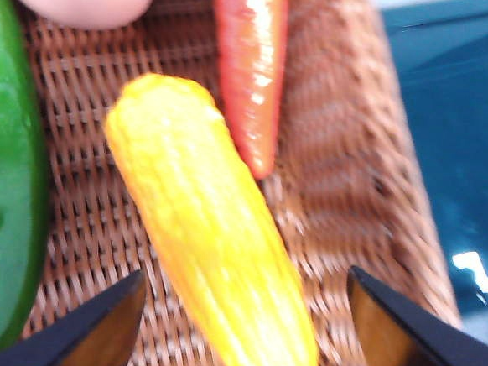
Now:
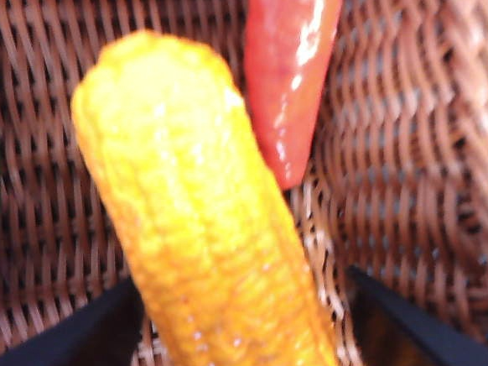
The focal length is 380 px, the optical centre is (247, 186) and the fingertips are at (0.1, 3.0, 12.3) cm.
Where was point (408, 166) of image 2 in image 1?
[341, 154]
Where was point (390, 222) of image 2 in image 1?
[334, 196]
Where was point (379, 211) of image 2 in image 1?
[327, 190]
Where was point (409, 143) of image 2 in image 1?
[339, 137]
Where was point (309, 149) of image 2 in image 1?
[276, 149]
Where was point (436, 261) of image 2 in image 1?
[366, 220]
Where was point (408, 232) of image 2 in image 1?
[346, 201]
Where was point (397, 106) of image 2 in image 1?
[329, 112]
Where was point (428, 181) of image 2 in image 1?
[355, 163]
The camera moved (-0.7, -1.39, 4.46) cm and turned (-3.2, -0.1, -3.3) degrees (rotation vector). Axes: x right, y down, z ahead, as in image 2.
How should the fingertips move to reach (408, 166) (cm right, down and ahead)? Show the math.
Same point in image 1: (341, 154)
Lens distortion: small
Without the rotation = (341, 154) rotated by (3.2, 0.1, 3.3) degrees = (345, 138)
Parallax in x = 345 - 408 = -63 px
Pixels from centre = 345 - 247 = 98 px
Depth = (focal length * move right - pixels from centre * move ahead) / parallax = (380 * (-0.7) - 98 * 4.46) / (-63) = (-266 - 437.08) / (-63) = -703.08 / (-63) = 11.2 cm
Right of the camera = (x - centre x) * depth / focal length = (408 - 247) * 11.2 / 380 = 4.7 cm
Down from the camera = (y - centre y) * depth / focal length = (166 - 186) * 11.2 / 380 = -0.6 cm
From the fingertips = (right, down, depth) - fingertips = (4.7, -0.6, 11.2) - (0.1, 3.0, 12.3) = (4.6, -3.6, -1.1) cm
Would closing now pinch that exact spot? no
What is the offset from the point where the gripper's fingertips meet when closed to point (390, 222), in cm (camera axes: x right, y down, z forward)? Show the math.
Same point in image 1: (334, 196)
Lens distortion: small
Without the rotation = (334, 196) rotated by (3.2, 0.1, 3.3) degrees = (335, 180)
Parallax in x = 335 - 390 = -55 px
Pixels from centre = 335 - 247 = 88 px
Depth = (focal length * move right - pixels from centre * move ahead) / parallax = (380 * (-0.7) - 88 * 4.46) / (-55) = (-266 - 392.48) / (-55) = -658.48 / (-55) = 12.0 cm
Right of the camera = (x - centre x) * depth / focal length = (390 - 247) * 12.0 / 380 = 4.5 cm
Down from the camera = (y - centre y) * depth / focal length = (222 - 186) * 12.0 / 380 = 1.1 cm
From the fingertips = (right, down, depth) - fingertips = (4.5, 1.1, 12.0) - (0.1, 3.0, 12.3) = (4.4, -1.9, -0.3) cm
Would closing now pinch that exact spot? no
